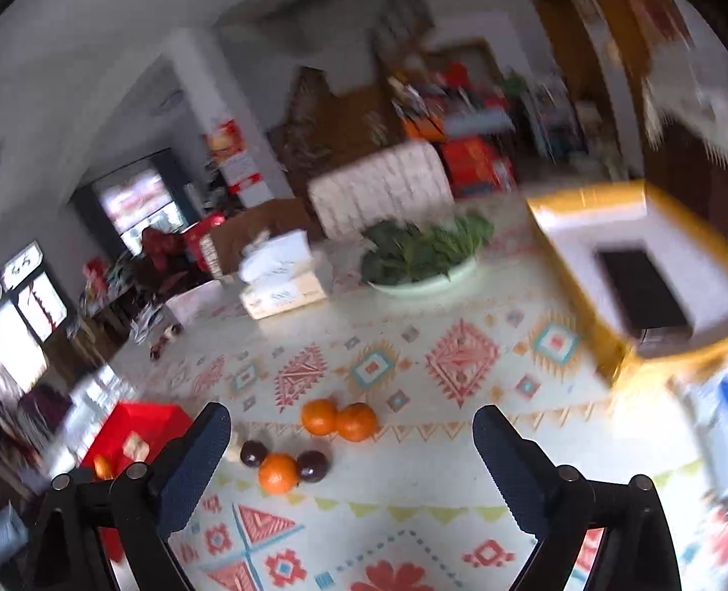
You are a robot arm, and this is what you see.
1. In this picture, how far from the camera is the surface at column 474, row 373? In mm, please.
248 millimetres
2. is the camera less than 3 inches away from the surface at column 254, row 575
no
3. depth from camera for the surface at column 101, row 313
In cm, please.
323.5 centimetres
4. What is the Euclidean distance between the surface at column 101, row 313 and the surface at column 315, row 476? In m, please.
4.795 metres
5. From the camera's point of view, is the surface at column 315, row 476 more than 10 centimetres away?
yes
